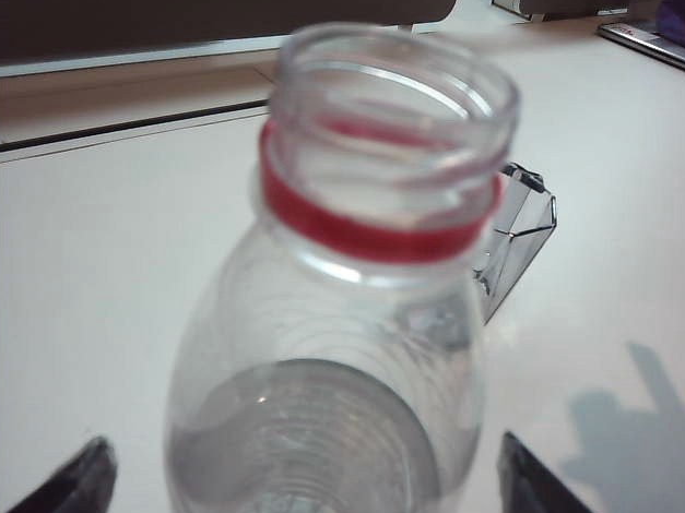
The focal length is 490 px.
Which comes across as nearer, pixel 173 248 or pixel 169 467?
pixel 169 467

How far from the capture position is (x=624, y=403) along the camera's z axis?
1.049 ft

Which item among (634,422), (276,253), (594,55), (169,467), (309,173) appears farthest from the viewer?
(594,55)

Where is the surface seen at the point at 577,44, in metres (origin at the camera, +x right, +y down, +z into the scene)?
(0.455, -0.412, 0.961)

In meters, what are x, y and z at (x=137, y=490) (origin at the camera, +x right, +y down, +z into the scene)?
(-0.097, 0.110, 0.236)

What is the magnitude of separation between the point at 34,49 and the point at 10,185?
0.202 m

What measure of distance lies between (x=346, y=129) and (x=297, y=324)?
0.276 meters

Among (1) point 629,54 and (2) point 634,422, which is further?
(1) point 629,54

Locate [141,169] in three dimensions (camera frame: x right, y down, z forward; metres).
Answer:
(-0.170, -0.074, 0.425)

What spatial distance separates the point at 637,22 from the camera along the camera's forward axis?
42.40 inches

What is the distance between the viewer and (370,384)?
298mm

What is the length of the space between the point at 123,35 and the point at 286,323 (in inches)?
16.22

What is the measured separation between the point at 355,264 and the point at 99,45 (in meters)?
0.389

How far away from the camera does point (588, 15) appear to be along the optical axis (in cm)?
113.0

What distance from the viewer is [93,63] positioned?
550 mm

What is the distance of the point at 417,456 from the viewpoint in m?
0.267

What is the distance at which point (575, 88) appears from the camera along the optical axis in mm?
763

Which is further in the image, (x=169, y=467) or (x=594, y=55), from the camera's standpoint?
(x=594, y=55)

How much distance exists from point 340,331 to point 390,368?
41mm

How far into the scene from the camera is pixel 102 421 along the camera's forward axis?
0.257 m

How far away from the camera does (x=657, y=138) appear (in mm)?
670

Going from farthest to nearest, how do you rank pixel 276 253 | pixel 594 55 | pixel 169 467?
pixel 594 55
pixel 276 253
pixel 169 467

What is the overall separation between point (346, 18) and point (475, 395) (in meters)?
0.590
